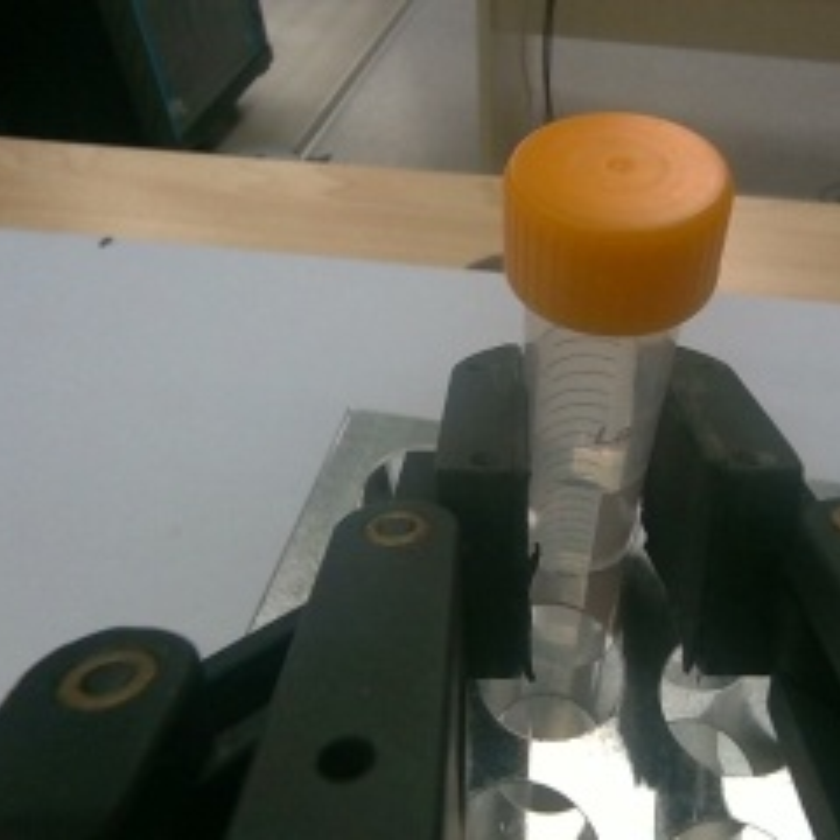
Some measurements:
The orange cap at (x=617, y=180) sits 2 in from the camera.
